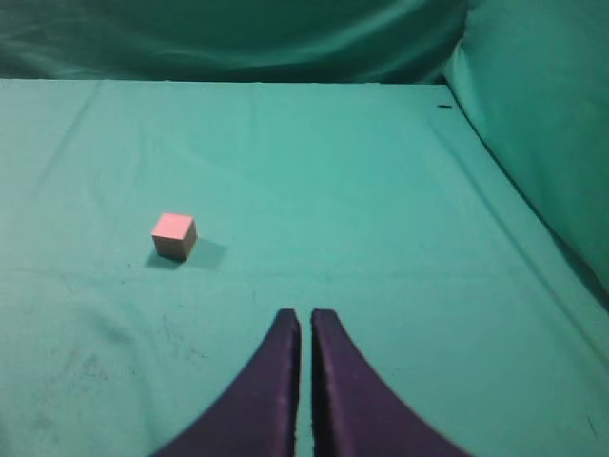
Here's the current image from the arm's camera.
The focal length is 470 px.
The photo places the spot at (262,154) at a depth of 46.6 cm.
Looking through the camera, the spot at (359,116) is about 51.3 cm away.
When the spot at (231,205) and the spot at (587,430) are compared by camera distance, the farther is the spot at (231,205).
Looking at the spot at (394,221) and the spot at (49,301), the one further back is the spot at (394,221).
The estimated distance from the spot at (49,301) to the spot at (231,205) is 15.7 cm.
